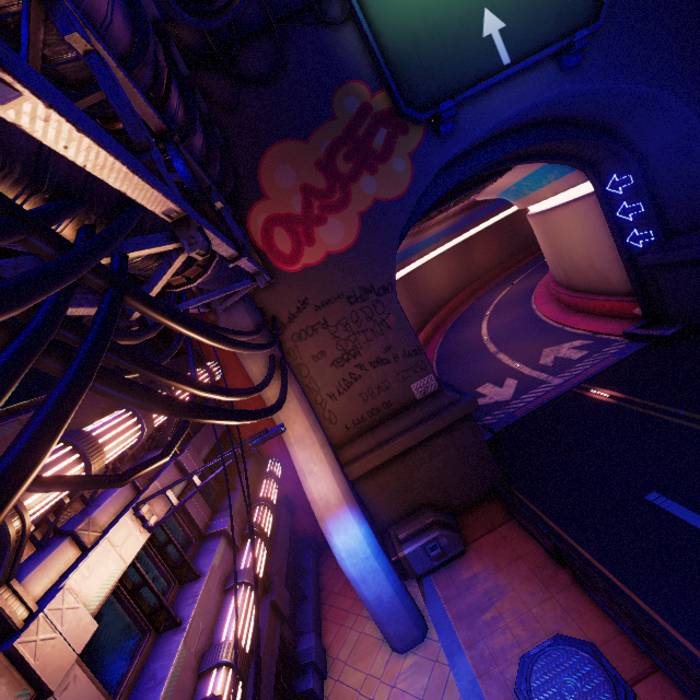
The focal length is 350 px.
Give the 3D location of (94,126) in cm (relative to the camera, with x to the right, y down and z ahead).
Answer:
(-150, -132, 206)

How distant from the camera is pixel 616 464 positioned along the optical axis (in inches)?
472

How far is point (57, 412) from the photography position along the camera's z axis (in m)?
1.50

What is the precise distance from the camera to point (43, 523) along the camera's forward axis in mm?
5445

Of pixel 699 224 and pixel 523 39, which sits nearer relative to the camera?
pixel 523 39

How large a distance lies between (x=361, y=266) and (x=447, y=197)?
8.77 m

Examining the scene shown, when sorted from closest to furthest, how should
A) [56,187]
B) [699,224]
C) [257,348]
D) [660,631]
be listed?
[56,187], [257,348], [660,631], [699,224]

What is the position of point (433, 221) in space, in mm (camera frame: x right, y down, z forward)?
(10287, -15801, 43031)

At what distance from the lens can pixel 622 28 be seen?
12227mm

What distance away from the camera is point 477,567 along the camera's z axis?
35.6ft

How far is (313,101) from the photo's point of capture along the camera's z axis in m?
11.4

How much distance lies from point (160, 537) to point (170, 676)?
9.69 ft

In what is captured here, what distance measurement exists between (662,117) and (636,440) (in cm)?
1245

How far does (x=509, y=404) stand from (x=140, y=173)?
1983 centimetres

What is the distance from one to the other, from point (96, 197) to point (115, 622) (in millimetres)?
6936

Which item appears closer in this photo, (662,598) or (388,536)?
(662,598)

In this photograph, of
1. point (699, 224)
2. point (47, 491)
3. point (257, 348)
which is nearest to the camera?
point (47, 491)

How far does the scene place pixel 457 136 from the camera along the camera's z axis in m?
12.0

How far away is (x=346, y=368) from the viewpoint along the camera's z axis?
12.5 m

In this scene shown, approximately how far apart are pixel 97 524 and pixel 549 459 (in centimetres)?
1447

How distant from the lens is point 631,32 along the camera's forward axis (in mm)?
12273

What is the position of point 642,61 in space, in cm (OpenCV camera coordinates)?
(1040, -1024, 1244)

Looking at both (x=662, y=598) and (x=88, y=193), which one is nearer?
(x=88, y=193)
